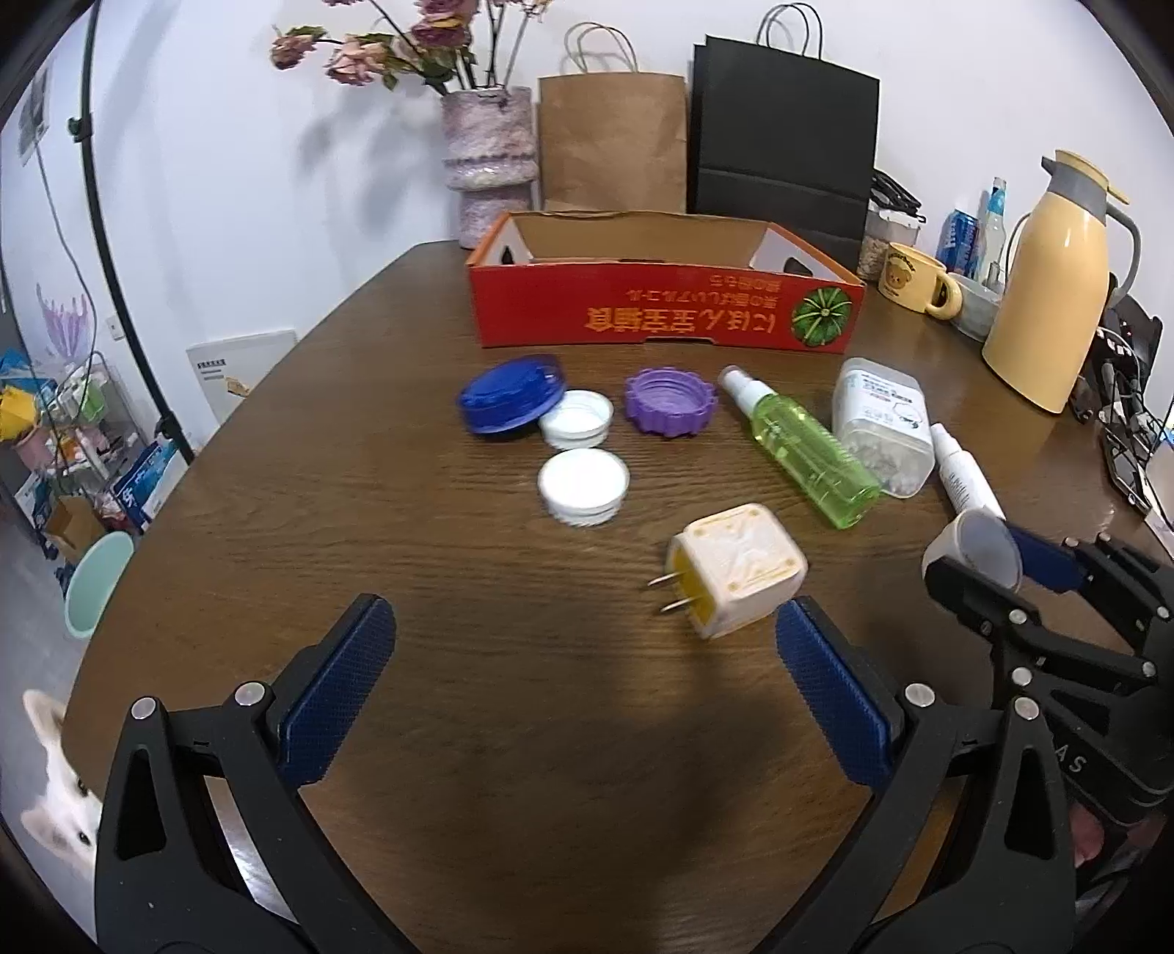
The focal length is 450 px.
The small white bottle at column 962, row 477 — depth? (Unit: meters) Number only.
0.206
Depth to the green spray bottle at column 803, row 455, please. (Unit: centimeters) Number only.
22.0
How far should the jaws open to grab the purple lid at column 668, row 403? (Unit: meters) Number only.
0.055
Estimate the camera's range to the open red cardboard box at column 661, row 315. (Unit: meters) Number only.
0.332
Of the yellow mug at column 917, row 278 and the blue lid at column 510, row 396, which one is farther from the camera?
yellow mug
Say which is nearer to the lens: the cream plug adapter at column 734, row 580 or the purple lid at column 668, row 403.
cream plug adapter
